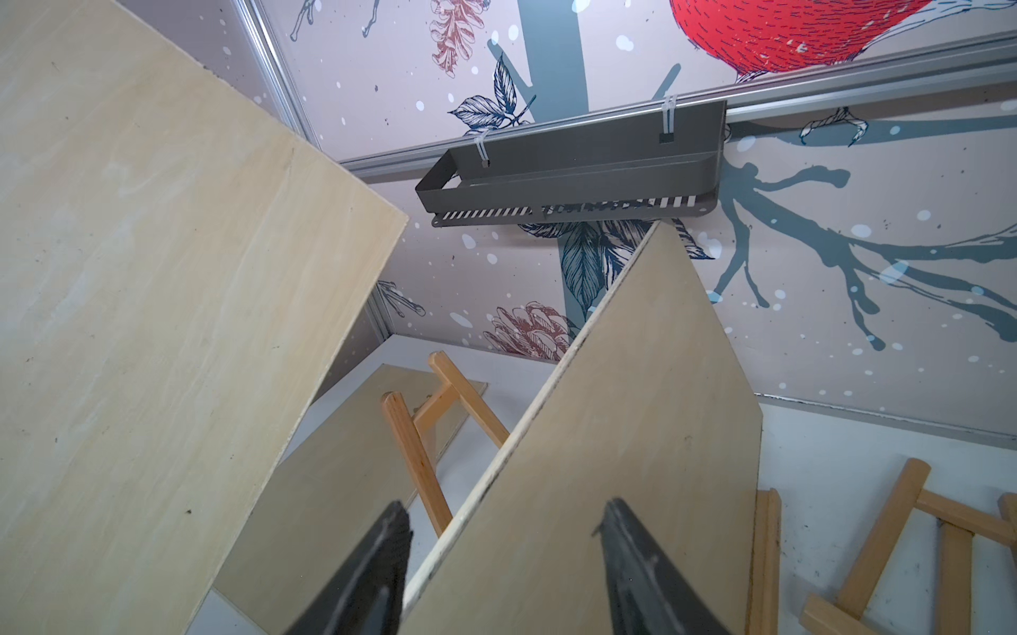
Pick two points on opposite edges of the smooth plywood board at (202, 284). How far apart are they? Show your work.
Physical span ~ 31.9 cm
Edges: (202, 69), (202, 597)
Span in the image = 597 - 69 = 528 px
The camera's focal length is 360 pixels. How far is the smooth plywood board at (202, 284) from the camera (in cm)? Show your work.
Distance from the camera = focal length * physical span / span in the image = 360 * 31.9 / 528 = 21.8 cm
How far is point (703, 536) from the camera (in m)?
0.30
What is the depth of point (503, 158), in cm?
56.7
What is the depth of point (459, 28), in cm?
55.6
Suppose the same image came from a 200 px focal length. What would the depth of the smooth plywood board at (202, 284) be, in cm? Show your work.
Distance from the camera = focal length * physical span / span in the image = 200 * 31.9 / 528 = 12.1 cm
